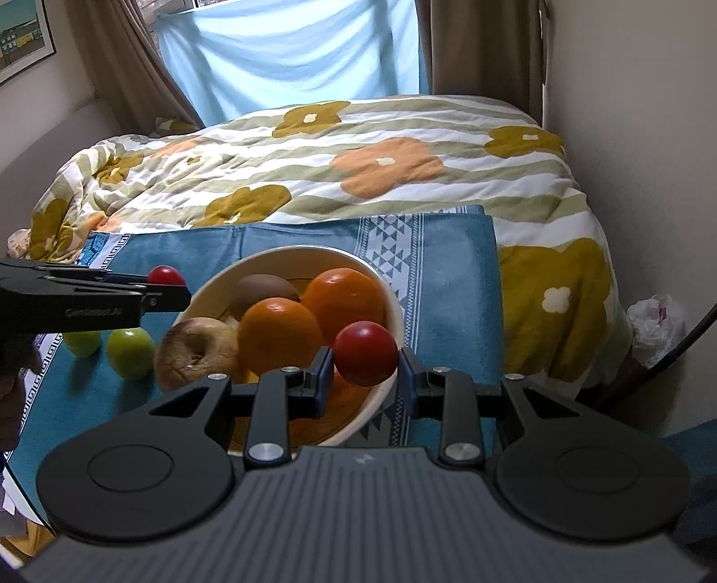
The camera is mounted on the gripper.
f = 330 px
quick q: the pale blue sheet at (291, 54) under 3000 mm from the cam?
Yes
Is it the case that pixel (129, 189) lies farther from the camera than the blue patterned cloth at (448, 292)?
Yes
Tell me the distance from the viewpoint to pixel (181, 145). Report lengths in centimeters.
112.9 cm
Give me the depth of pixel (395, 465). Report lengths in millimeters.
54 mm
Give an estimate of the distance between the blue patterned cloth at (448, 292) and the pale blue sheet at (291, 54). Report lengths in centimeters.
153.2 cm
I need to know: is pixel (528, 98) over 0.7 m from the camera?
Yes
